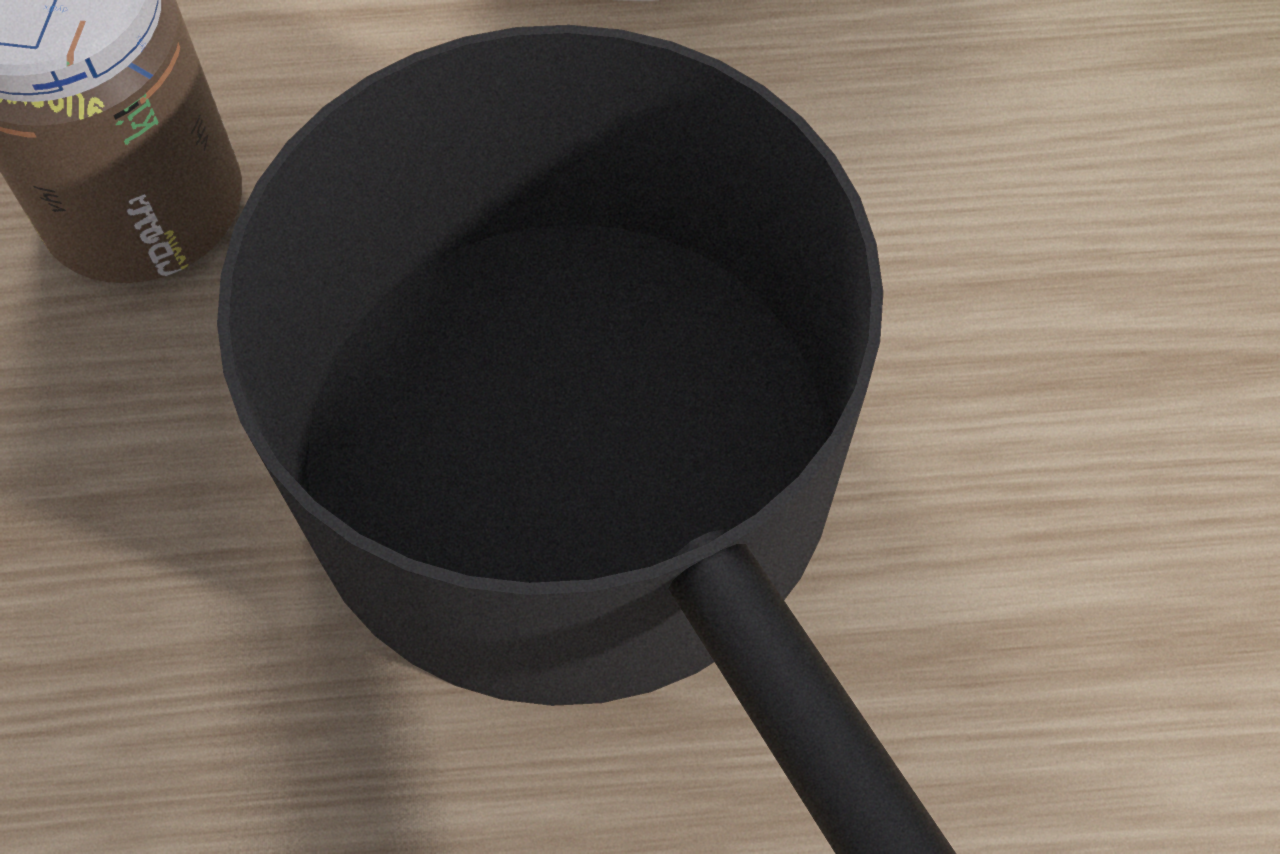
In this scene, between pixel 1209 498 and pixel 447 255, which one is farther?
pixel 447 255

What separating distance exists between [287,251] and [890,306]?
19.2 cm

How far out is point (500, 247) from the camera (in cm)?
52.5

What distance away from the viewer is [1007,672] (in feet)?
1.52

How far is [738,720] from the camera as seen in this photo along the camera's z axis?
45.7 cm

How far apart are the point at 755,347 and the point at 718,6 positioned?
0.469 feet

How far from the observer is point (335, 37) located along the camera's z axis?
571mm

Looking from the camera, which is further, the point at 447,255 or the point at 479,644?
the point at 447,255

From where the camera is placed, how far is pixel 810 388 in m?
0.50

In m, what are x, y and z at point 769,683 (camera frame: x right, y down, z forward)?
(0.029, 0.057, 0.359)

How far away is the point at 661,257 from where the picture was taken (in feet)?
1.72

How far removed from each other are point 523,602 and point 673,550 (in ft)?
0.34

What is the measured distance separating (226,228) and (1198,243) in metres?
0.32

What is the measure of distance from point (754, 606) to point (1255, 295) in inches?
9.61

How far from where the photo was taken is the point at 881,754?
0.35 metres

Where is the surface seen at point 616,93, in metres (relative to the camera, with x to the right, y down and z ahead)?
(-0.007, -0.097, 0.469)

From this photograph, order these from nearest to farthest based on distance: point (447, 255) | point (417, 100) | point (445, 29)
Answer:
1. point (417, 100)
2. point (447, 255)
3. point (445, 29)

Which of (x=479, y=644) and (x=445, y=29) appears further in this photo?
(x=445, y=29)

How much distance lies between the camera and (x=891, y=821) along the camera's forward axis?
33.6 cm

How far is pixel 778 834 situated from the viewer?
443mm

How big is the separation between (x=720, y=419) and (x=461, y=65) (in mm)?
132

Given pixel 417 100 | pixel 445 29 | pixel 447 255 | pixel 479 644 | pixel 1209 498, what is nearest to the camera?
pixel 479 644

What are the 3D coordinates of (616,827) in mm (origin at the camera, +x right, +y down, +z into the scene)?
(-6, 110, 444)
